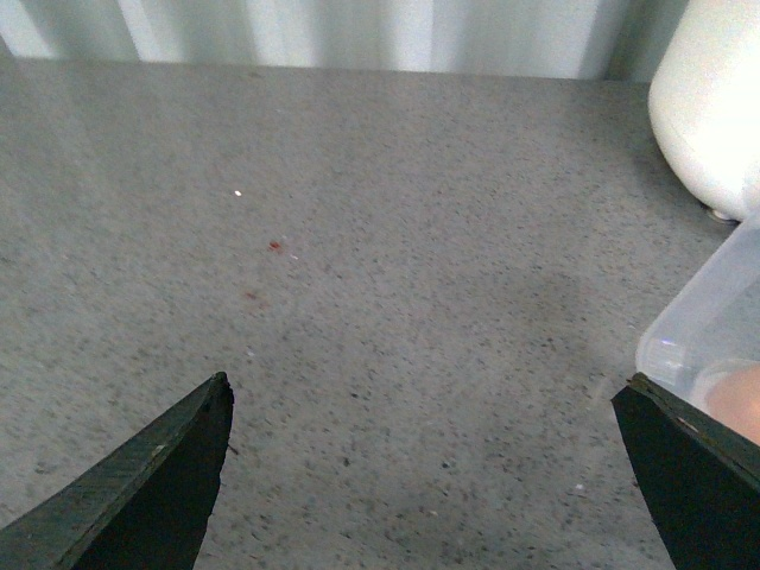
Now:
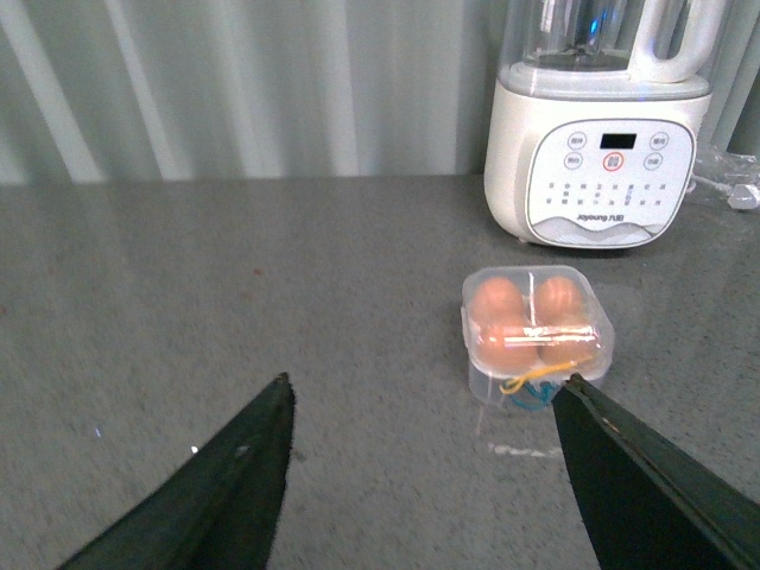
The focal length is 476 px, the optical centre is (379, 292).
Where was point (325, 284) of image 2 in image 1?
[391, 281]
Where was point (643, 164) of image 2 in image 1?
out of view
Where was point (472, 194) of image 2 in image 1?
[611, 116]
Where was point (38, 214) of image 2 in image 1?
out of view
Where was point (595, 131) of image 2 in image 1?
out of view
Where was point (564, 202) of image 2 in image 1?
out of view
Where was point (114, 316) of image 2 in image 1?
[28, 322]
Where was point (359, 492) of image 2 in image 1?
out of view
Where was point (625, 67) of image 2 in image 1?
out of view
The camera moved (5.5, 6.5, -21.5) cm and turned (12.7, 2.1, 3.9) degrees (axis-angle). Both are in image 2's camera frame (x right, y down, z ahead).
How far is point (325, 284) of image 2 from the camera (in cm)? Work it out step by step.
In image 1: (391, 281)
Lens distortion: small
Corrected for the turn = (391, 281) rotated by (-12.7, -2.1, -3.9) degrees = (376, 387)
Shift in y = 387 - 284 = 103 px
Pixels from centre = 387 - 292 = 95 px
Depth = (focal length · move down - pixels from centre · move ahead) / shift = (476 · 6.5 - 95 · (-21.5)) / 103 = (3094 - (-2042.5)) / 103 = 5136.5 / 103 = 49.9 cm
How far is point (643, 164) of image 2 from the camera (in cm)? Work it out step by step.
In image 1: out of view, so can't triangulate
Depth ≈ 44.8 cm
